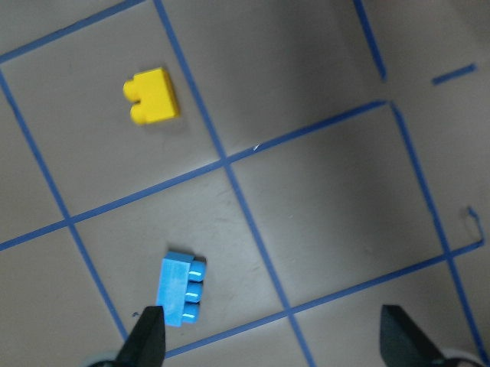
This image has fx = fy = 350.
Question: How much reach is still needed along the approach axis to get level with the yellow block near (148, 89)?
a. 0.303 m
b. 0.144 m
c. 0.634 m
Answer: a

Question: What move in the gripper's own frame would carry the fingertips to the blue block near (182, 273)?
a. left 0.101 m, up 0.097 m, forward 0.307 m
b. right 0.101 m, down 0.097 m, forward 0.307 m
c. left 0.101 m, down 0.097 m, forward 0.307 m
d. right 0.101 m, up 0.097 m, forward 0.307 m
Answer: c

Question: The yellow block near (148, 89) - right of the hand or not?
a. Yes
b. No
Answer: b

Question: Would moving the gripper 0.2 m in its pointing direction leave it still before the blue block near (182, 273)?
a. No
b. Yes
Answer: b

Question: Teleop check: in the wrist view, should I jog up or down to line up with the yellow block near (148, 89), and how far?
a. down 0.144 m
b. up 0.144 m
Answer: b

